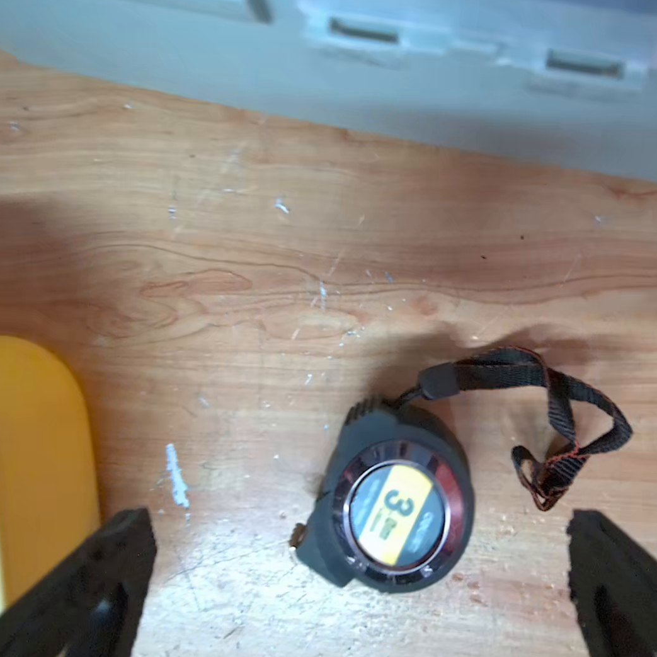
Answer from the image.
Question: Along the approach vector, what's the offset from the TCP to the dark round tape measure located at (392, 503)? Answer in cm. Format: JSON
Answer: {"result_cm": 4.2}

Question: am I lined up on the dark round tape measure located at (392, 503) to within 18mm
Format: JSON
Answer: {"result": false}

